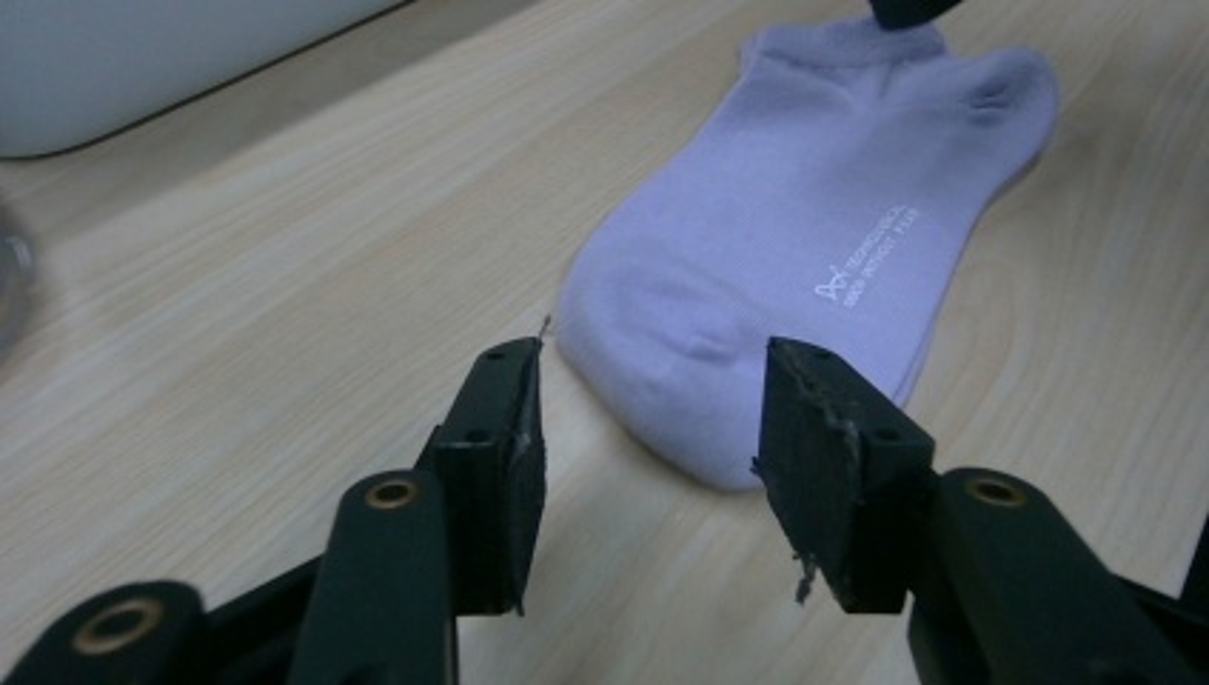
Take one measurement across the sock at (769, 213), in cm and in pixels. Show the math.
True span ≈ 8.5 cm
Edge pixels: (670, 160), (936, 304)
Span in pixels = sqrt((936 - 670)^2 + (304 - 160)^2) = 302 px
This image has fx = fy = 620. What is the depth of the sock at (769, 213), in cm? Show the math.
Distance = focal length * true span / span in pixels = 620 * 8.5 / 302 = 17.5 cm
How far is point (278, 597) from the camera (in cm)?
6.3
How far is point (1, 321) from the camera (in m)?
0.143
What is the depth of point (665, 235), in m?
0.168
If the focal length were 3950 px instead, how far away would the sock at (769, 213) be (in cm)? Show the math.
Distance = focal length * true span / span in pixels = 3950 * 8.5 / 302 = 111.2 cm
